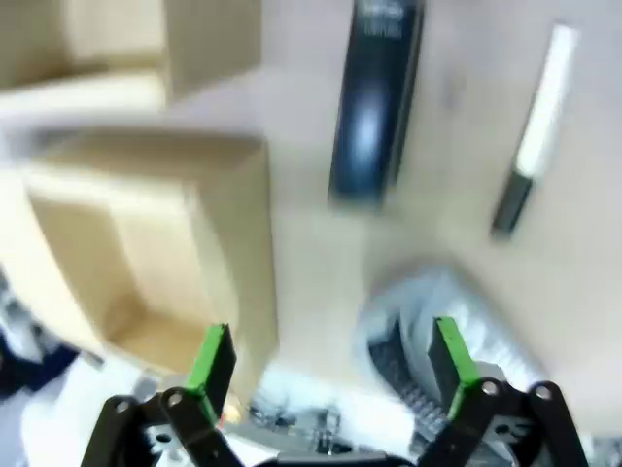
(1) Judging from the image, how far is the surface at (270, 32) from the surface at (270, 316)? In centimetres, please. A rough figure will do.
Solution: 23cm
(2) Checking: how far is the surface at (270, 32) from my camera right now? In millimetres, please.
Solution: 181mm
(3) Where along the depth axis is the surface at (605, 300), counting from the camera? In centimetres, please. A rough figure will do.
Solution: 20cm
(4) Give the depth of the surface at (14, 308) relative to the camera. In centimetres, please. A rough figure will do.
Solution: 158cm
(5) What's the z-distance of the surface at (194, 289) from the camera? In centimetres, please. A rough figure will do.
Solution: 35cm
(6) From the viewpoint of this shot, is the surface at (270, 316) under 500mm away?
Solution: Yes
